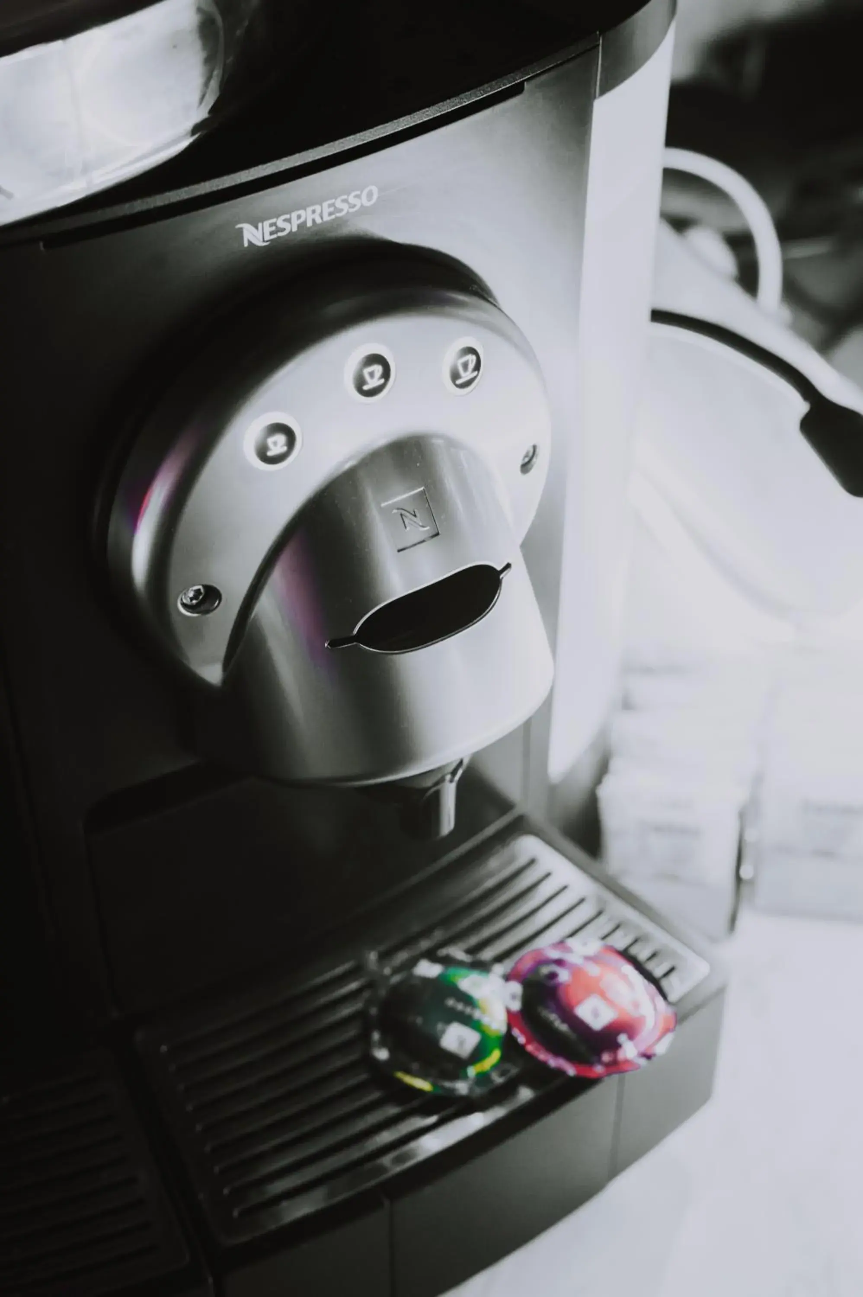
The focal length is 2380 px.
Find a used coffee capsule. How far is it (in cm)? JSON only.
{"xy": [587, 1009], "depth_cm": 63.2}
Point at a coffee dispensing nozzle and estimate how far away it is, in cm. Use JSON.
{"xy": [349, 537], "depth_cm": 55.1}
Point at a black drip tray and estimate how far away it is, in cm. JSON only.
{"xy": [309, 1048], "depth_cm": 63.3}
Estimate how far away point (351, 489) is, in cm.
55.0
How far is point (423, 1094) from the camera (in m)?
0.623
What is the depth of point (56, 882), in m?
0.604
